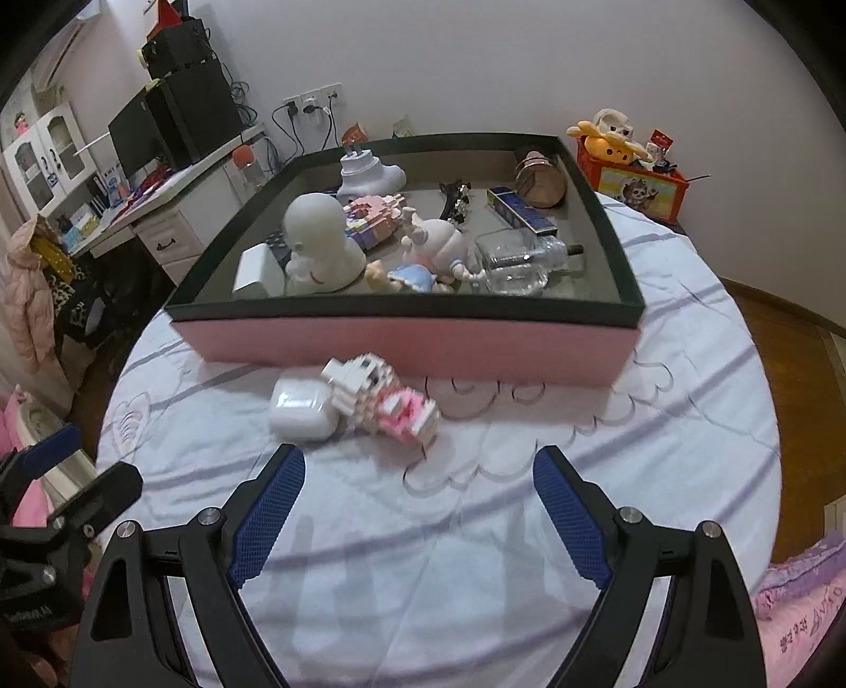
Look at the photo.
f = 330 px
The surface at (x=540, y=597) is 0.0 centimeters above the table.
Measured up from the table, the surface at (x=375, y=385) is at 3.3 centimeters.
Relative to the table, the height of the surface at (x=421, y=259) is 3.0 centimeters.
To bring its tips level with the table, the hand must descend 2.2 centimeters.
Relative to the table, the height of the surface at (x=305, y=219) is 6.1 centimeters.
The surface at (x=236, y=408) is 0.0 centimeters above the table.
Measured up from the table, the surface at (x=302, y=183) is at 2.7 centimeters.
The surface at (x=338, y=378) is 3.4 centimeters above the table.
